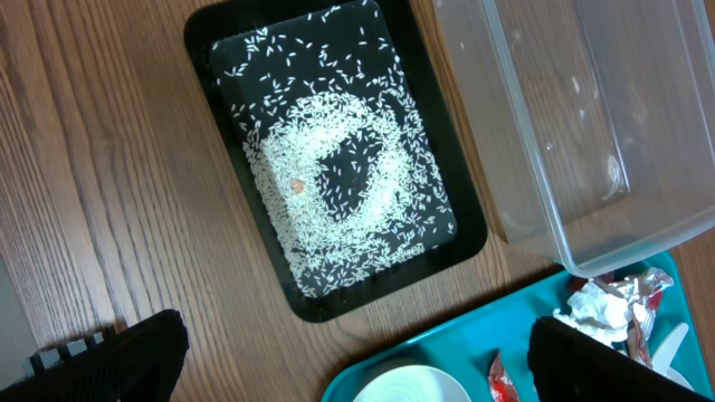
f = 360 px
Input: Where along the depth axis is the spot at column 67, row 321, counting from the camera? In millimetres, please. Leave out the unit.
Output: 301
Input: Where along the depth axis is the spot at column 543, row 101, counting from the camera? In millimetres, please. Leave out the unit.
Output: 380
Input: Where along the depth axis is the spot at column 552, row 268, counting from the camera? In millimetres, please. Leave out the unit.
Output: 386
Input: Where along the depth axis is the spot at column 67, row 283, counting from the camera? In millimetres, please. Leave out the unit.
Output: 301
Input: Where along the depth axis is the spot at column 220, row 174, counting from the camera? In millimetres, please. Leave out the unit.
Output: 323
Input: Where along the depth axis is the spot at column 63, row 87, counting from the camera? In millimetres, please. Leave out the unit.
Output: 299
